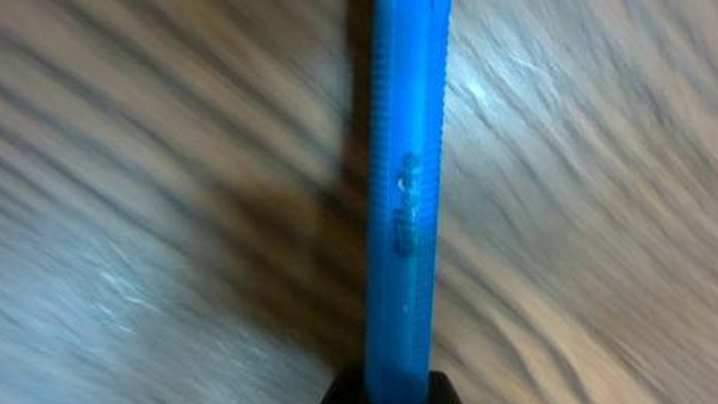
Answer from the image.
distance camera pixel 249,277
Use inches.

3.5 inches.

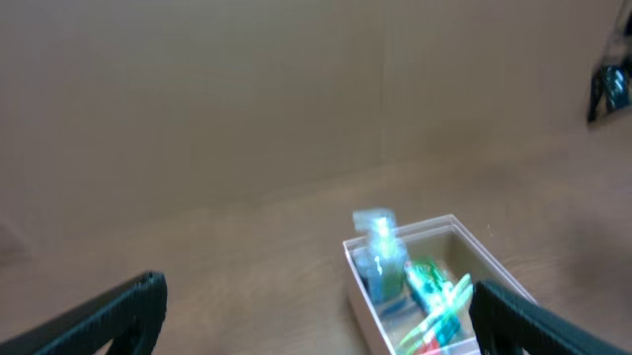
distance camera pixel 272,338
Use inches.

18.7 inches.

